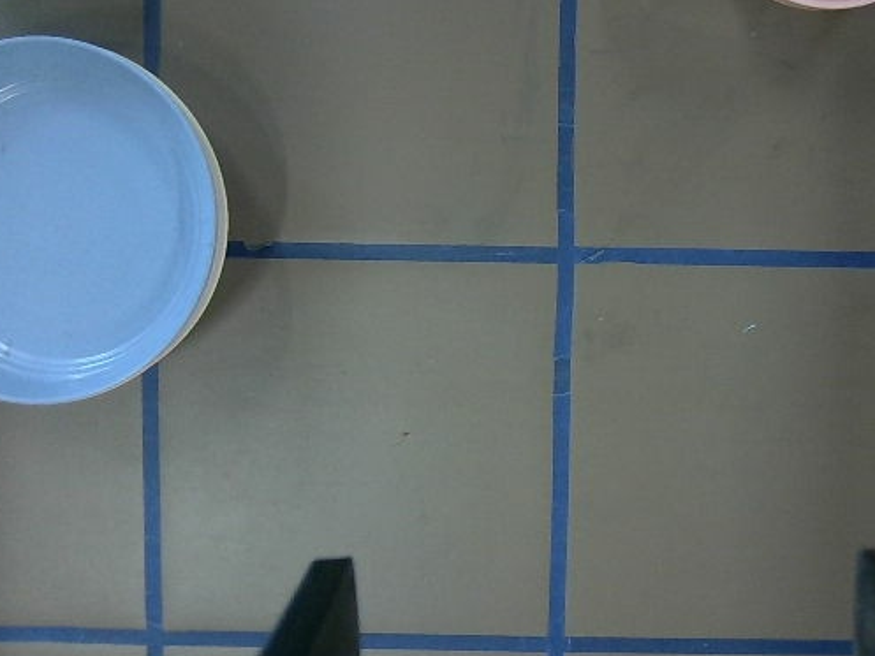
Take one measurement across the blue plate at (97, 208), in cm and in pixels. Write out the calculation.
Actual size ≈ 19.2 cm
Edge pixels: (98, 48), (98, 393)
Size in the image = 393 - 48 = 345 px
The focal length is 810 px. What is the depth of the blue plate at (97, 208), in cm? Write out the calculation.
Depth = focal length × actual size / size in the image = 810 × 19.2 / 345 = 45.1 cm
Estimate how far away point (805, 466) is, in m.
0.495
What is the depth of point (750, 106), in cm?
48.7
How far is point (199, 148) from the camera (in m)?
0.441
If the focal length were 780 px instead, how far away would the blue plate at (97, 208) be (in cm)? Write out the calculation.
Depth = focal length × actual size / size in the image = 780 × 19.2 / 345 = 43.4 cm
